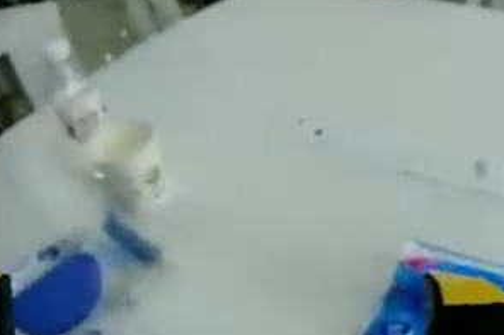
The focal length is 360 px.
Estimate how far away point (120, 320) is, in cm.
26.4
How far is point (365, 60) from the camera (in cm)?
53.6
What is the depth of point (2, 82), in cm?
171.8
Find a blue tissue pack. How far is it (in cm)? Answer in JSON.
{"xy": [397, 332], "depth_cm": 19.5}
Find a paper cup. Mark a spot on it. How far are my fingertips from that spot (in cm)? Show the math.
Where the fingertips would meet: pixel (243, 270), depth ~ 12.8 cm
Paper cup: pixel (125, 150), depth ~ 35.6 cm
Forward = object depth - fingertip depth = 35.6 - 12.8 = 22.8 cm
Right of the fingertips ~ -10.0 cm
Down from the fingertips ~ -2.7 cm
Distance = sqrt(forward**2 + right**2 + down**2) = sqrt(22.8**2 + (-10.0)**2 + (-2.7)**2) = 25.0 cm
